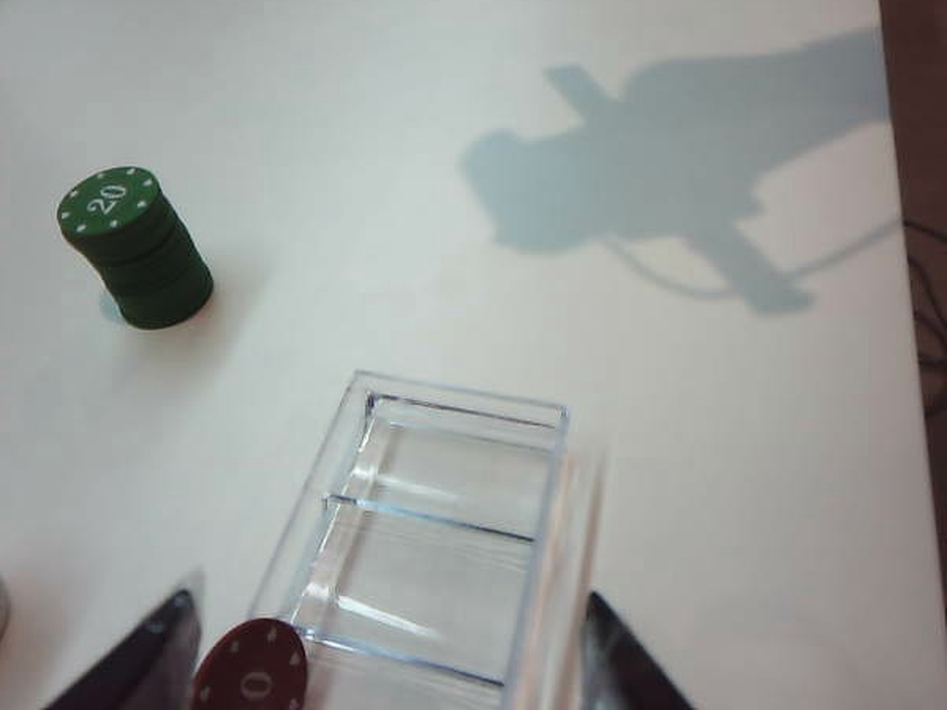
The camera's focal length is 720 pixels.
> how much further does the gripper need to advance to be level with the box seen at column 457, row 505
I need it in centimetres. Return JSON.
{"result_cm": 11.6}
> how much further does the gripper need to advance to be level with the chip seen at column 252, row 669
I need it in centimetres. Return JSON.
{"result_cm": 5.6}
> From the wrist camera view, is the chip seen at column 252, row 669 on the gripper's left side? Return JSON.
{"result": true}
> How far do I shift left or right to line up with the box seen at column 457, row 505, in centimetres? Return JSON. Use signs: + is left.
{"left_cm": -0.9}
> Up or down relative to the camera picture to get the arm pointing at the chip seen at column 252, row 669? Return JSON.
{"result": "down"}
